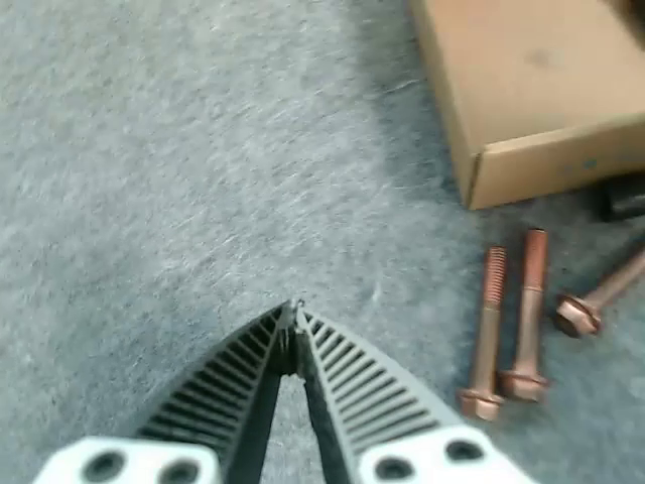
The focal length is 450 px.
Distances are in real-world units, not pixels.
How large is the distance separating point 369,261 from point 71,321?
6.70 inches

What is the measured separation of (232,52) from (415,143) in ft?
0.446

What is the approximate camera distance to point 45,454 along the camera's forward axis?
0.769 feet

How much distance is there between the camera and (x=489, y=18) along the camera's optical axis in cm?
25.0

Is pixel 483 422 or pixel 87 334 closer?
pixel 483 422

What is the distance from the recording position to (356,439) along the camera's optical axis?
3.20 inches

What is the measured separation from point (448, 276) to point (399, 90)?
0.355 ft

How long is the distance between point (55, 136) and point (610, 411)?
1.132 ft

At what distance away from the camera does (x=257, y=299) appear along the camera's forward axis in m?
0.232

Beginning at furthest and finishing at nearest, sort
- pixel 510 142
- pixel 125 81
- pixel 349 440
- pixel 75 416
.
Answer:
pixel 125 81, pixel 75 416, pixel 510 142, pixel 349 440

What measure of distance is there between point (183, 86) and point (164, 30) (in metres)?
0.053

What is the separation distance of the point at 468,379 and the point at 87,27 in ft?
1.133

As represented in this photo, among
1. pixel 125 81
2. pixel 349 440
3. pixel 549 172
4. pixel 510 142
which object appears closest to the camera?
pixel 349 440

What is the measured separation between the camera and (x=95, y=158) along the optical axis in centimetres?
28.9

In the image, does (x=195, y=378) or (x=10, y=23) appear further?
(x=10, y=23)

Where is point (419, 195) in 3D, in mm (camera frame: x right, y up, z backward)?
(49, 23, -229)

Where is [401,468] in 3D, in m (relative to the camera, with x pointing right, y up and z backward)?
(0.013, -0.037, -0.074)

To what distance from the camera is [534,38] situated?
0.785 feet

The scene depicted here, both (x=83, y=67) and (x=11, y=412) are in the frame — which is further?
(x=83, y=67)

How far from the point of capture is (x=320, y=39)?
275mm

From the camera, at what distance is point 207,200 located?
0.258 metres

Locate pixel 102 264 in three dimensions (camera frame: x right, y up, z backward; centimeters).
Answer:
(-12.6, -1.3, -26.2)

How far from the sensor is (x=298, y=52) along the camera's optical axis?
0.276 metres
